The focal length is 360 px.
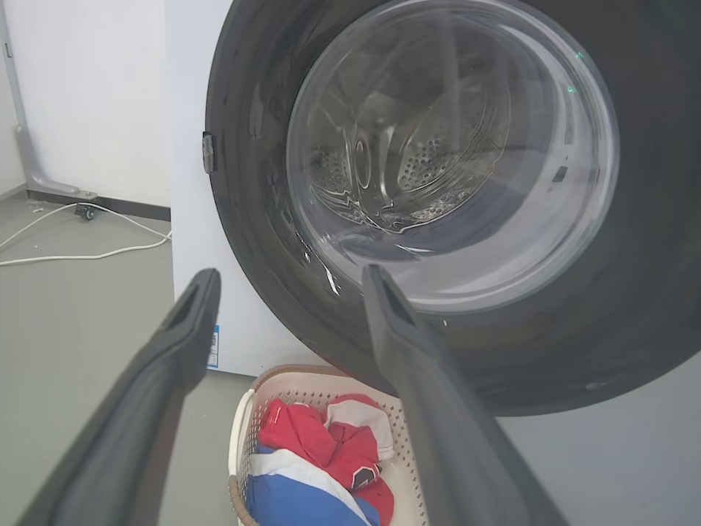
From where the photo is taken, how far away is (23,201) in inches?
39.81

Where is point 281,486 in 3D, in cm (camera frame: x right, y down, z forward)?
(-8.4, 27.0, 42.7)

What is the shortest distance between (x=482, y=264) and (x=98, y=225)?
1101mm

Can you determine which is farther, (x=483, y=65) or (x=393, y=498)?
(x=393, y=498)

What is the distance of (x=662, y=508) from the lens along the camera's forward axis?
0.669 meters

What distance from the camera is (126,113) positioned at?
93.3cm

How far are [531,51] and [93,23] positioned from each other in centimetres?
102.1

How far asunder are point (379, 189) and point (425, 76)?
157 millimetres

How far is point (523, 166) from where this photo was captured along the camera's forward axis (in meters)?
0.479

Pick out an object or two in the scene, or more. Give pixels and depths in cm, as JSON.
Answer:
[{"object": "hinge", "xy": [207, 153], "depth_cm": 39.8}]

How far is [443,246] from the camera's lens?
536 mm

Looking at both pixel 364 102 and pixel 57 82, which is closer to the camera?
pixel 364 102

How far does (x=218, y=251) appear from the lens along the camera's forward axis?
1.666 feet

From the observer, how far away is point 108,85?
2.911ft

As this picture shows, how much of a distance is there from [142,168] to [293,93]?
860 millimetres

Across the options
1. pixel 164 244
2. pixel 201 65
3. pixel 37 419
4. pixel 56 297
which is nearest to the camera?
pixel 201 65

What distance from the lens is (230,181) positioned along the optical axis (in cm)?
42.2

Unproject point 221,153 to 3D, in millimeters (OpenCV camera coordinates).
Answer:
(-152, -129, 401)
